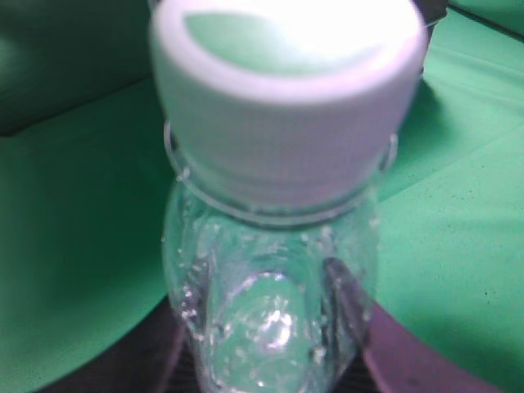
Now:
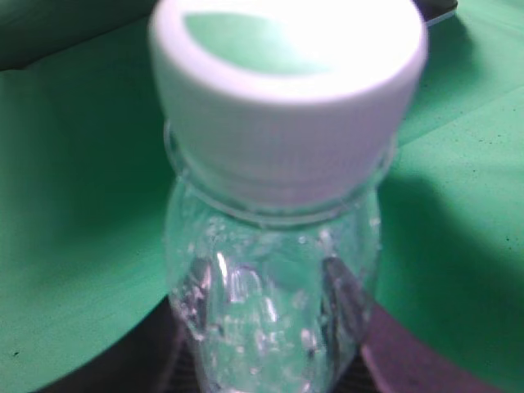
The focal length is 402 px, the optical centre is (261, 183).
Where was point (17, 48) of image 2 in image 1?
[8, 116]
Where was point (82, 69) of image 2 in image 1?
[71, 134]
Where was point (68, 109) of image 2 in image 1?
[56, 173]
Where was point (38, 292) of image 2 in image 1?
[19, 363]
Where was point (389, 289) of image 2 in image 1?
hidden
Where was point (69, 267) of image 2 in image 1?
[50, 335]
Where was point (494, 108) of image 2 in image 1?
[464, 165]
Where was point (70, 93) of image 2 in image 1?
[58, 158]
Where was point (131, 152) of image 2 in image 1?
[117, 215]
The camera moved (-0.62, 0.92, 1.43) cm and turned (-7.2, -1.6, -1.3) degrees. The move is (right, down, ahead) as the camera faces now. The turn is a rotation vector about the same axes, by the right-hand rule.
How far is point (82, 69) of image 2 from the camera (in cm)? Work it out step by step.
In image 1: (71, 134)
Lens distortion: small
With the camera's turn undone = (71, 134) rotated by (7.2, 1.6, 1.3) degrees = (82, 78)
Shift in y = 78 - 69 = 9 px, too small to triangulate
Estimated depth ≈ 57.3 cm
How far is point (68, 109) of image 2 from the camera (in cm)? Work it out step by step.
In image 1: (56, 173)
Lens distortion: small
With the camera's turn undone = (56, 173) rotated by (7.2, 1.6, 1.3) degrees = (69, 118)
Shift in y = 118 - 109 = 9 px, too small to triangulate
Estimated depth ≈ 52.9 cm
